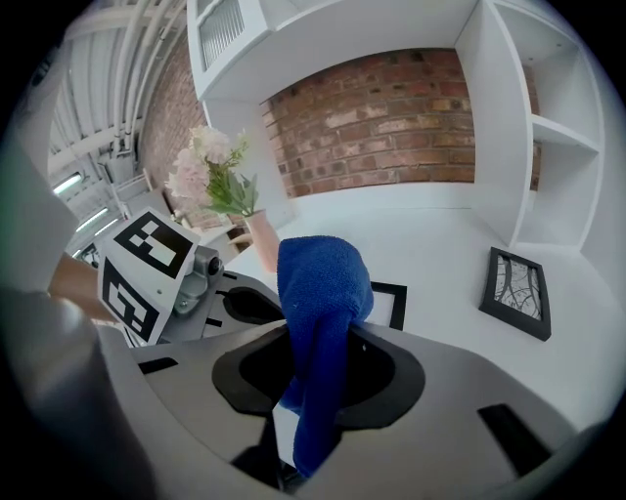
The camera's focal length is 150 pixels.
The cloth at (318,293) lies at roughly 8.7 cm from the camera.
In camera coordinates, pixel (315,144) has a depth of 51.2 cm.
From the viewpoint of this photo, pixel (250,263) is 37.5 cm away.
Between pixel (227,196) and pixel (236,127), the lens is nearest to pixel (227,196).
Measured in 3D, the distance from pixel (236,127) to the cloth at (318,293) is 57.2 cm.
Pixel (383,210) appears at a camera distance of 45.7 cm.
The depth of pixel (206,219) is 119.2 cm.
Pixel (227,196) lies at a distance from pixel (383,210) of about 43.9 cm.
